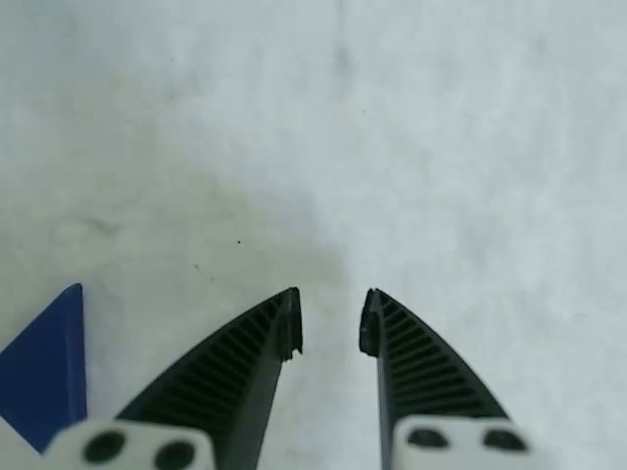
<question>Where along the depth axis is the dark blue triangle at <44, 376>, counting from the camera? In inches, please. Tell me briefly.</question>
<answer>Somewhere near 5.4 inches.</answer>
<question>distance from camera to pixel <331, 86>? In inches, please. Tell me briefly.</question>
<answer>5.0 inches, roughly.</answer>
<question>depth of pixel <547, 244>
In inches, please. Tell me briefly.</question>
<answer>5.3 inches or so.</answer>
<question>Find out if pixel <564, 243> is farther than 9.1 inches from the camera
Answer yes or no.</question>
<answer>No</answer>
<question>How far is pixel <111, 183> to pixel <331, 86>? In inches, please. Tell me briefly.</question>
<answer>2.9 inches</answer>
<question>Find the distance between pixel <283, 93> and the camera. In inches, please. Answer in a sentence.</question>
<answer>Its depth is about 5.1 inches.</answer>
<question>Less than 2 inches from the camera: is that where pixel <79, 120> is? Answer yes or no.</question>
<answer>No</answer>
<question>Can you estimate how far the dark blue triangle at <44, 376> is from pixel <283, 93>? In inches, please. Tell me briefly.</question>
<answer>approx 4.4 inches</answer>
